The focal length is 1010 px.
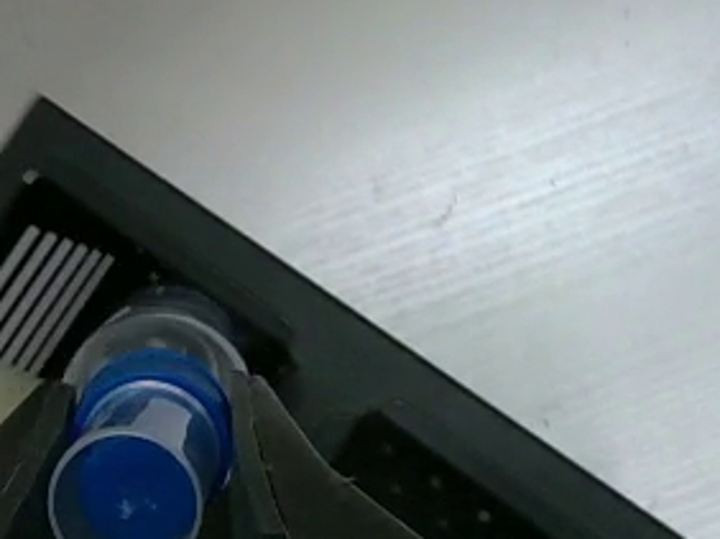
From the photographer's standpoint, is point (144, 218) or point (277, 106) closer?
point (144, 218)

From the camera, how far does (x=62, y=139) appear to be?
8.79 inches

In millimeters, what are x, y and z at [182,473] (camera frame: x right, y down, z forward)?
(-20, 23, 111)

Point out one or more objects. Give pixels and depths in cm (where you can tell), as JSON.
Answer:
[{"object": "black organizer", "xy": [391, 371], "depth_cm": 21.4}, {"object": "blue-capped clear marker", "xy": [139, 476]}]

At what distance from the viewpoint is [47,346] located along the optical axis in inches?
9.47

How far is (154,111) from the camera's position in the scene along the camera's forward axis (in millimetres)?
358

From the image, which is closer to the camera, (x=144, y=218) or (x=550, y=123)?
(x=144, y=218)

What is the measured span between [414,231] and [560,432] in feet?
0.264

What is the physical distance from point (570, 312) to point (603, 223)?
0.031 m

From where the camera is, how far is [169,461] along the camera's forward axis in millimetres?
111

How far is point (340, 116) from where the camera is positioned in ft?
1.164

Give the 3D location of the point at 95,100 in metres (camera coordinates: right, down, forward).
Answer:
(-0.097, -0.062, 0.360)

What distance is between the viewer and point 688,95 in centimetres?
35.1

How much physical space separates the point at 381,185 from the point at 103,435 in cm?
24.7

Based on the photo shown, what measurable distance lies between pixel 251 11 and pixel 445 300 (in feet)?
0.404

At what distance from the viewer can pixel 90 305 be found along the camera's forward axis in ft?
0.789

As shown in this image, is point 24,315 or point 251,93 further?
point 251,93

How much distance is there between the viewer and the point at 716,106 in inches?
13.77
